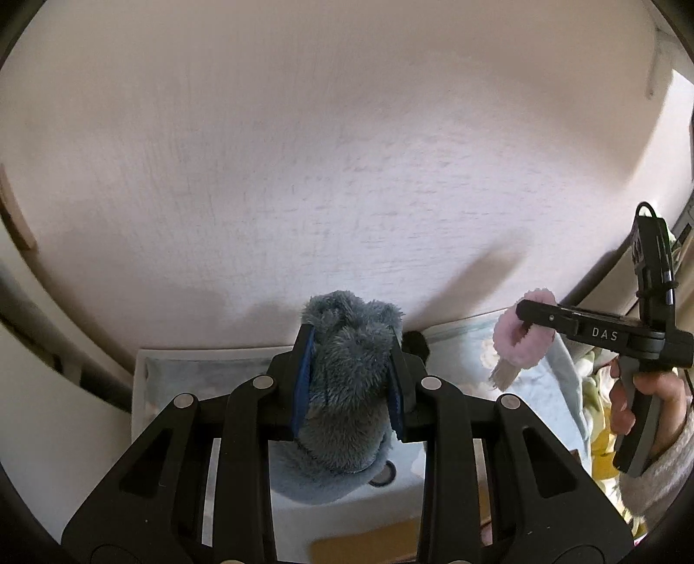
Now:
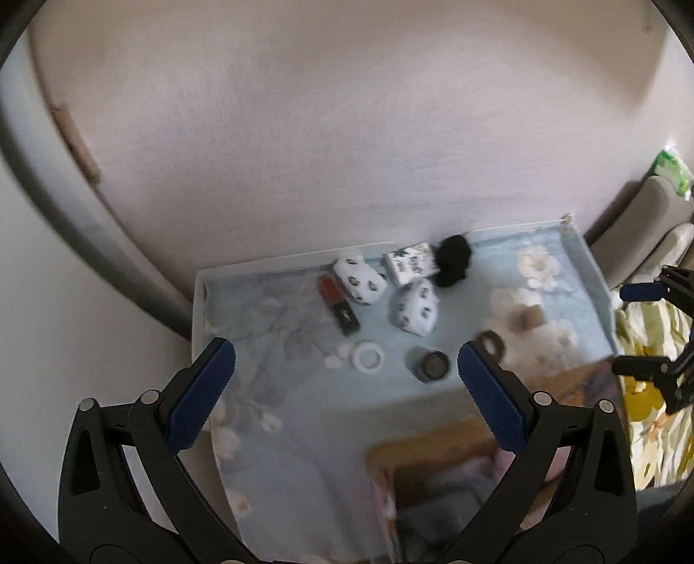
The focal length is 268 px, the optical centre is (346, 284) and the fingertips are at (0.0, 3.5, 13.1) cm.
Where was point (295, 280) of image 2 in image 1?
[238, 372]
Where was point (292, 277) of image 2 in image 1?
[236, 369]
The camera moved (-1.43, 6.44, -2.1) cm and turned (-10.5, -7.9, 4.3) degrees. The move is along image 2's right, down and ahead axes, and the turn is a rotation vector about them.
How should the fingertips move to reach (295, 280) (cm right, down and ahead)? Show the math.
Same point in image 1: (238, 372)
Lens distortion: too large to triangulate
Depth ≈ 35.2 cm
Right of the camera ≈ -6.9 cm
Down from the camera ≈ -0.5 cm
From the fingertips = (right, down, depth) - fingertips = (-6.9, -0.5, 35.2) - (0.0, 3.5, 13.1) = (-6.9, -4.0, 22.1) cm
Is that point where the fingertips would close? no
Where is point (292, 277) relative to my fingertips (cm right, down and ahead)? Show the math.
Same point in image 1: (236, 369)
Lens distortion: too large to triangulate
Depth ≈ 35.4 cm
Right of the camera = (x - centre x) * depth / focal length = (292 - 346) * 35.4 / 268 = -7.1 cm
Down from the camera = (y - centre y) * depth / focal length = (277 - 284) * 35.4 / 268 = -0.9 cm
From the fingertips = (right, down, depth) - fingertips = (-7.1, -0.9, 35.4) - (0.0, 3.5, 13.1) = (-7.1, -4.4, 22.3) cm
Is that point where the fingertips would close? no
